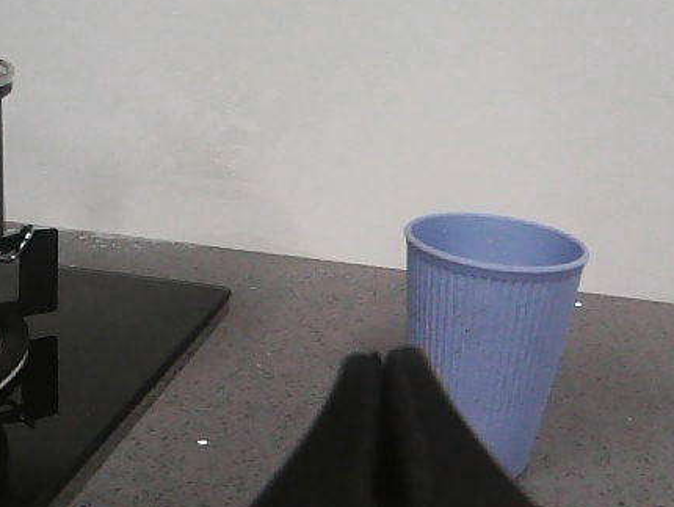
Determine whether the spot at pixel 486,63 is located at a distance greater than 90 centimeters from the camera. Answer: No.
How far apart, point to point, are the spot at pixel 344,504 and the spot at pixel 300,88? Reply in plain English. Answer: I get 53.5 centimeters.
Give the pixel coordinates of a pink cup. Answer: I can't answer that: there isn't a pink cup in the photo.
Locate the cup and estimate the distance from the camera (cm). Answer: 494,335, 31.2 centimeters
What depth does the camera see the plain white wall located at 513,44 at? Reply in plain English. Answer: Estimated at 55.3 centimeters.
